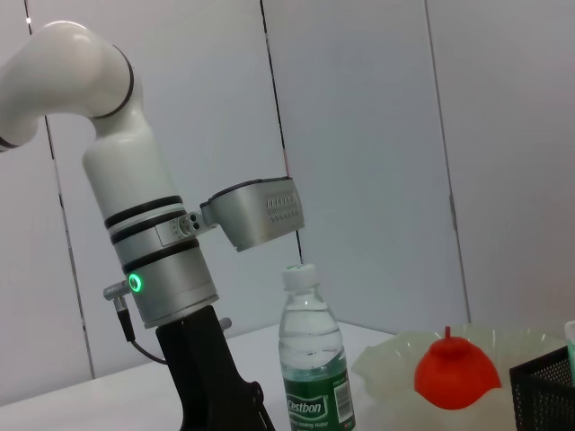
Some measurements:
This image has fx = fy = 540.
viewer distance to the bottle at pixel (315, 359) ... 47.9 centimetres
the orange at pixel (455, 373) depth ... 54.0 centimetres
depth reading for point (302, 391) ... 48.0 centimetres
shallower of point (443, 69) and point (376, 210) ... Point (443, 69)
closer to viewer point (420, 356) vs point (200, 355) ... Point (200, 355)
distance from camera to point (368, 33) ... 79.2 centimetres
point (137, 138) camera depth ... 41.9 centimetres
